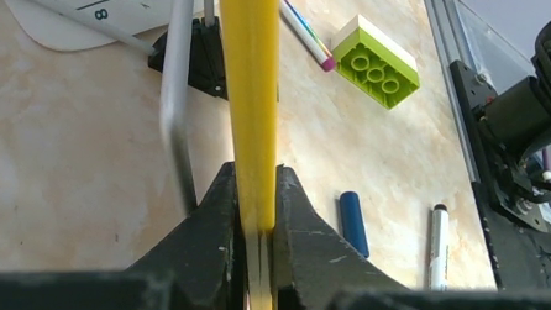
Once the photo is flipped left to right, which side of the frame holds the green brick @ (374, 62), right or left? left
To tow the green brick @ (374, 62) closer to the centre of the photo, which side of it should the rope be tied to, left or right? left
